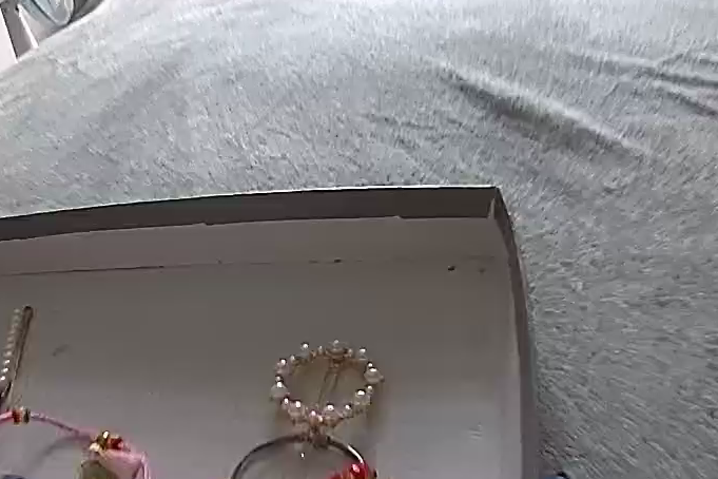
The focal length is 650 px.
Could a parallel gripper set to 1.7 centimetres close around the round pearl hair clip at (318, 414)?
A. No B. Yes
A
